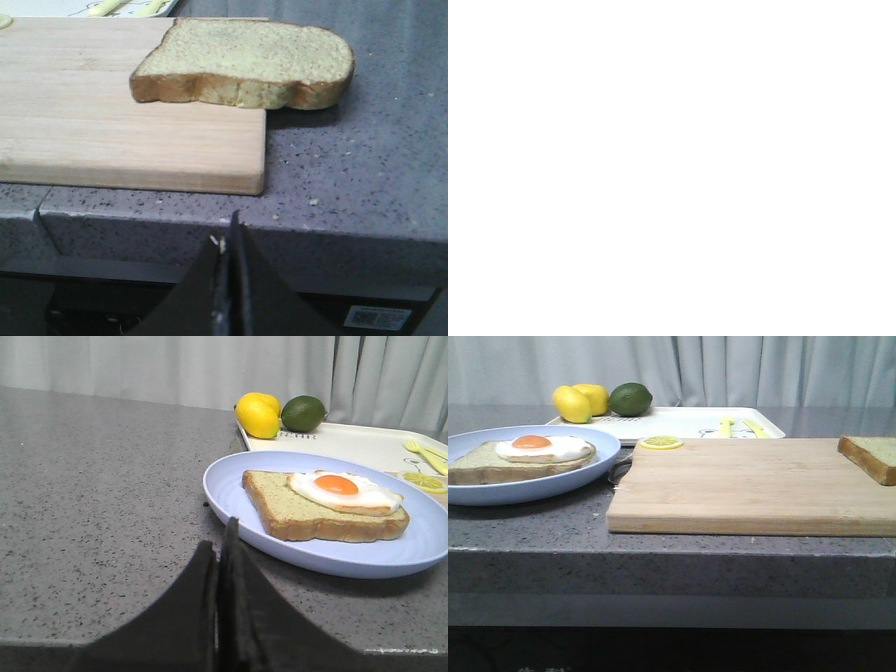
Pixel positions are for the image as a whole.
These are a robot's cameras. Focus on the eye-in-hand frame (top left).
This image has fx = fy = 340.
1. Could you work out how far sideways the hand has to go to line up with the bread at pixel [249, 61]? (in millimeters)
right: 15 mm
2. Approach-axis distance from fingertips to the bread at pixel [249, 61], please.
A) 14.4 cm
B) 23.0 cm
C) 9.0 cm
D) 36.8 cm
A
